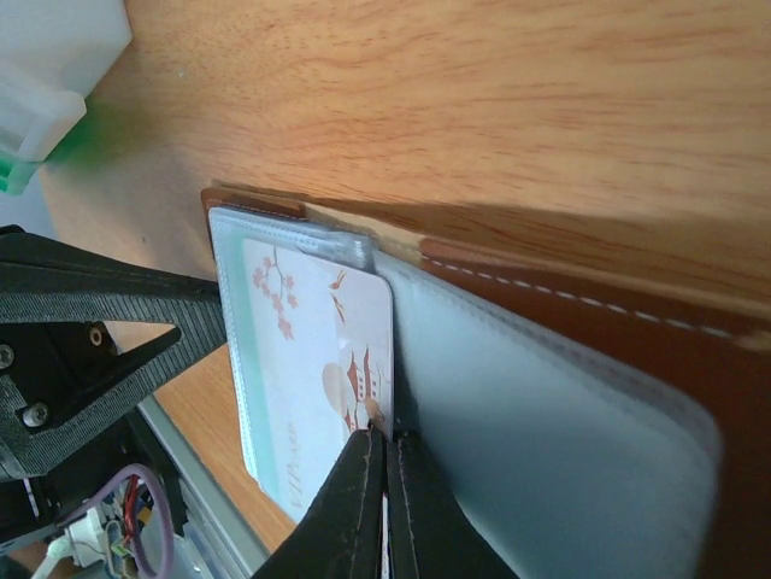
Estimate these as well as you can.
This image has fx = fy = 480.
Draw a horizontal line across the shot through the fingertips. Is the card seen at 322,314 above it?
Yes.

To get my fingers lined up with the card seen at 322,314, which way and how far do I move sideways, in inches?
0.5in left.

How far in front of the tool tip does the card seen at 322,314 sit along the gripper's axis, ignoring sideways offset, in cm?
1.8cm.

